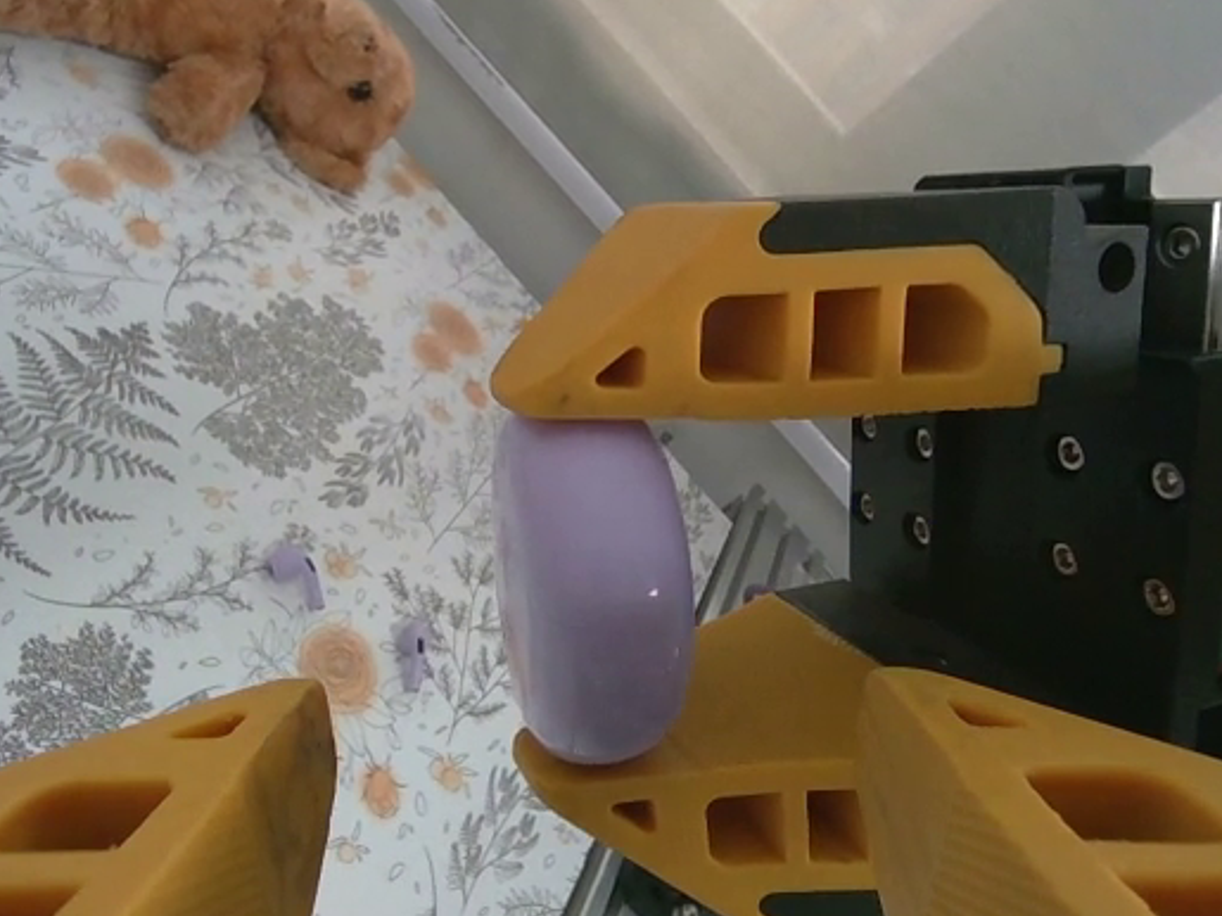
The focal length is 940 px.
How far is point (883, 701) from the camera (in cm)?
8.5
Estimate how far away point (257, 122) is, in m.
0.62
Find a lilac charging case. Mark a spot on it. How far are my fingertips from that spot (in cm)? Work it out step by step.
Where the fingertips would meet: pixel (595, 721), depth: about 9.3 cm
Lilac charging case: pixel (594, 556), depth: about 10.4 cm
Forward = object depth - fingertip depth = 10.4 - 9.3 = 1.1 cm
Right of the fingertips: about 0.0 cm
Down from the fingertips: about -1.4 cm
Distance = sqrt(forward^2 + right^2 + down^2) = sqrt(1.1^2 + 0.0^2 + (-1.4)^2) = 1.8 cm
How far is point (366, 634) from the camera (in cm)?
43.2
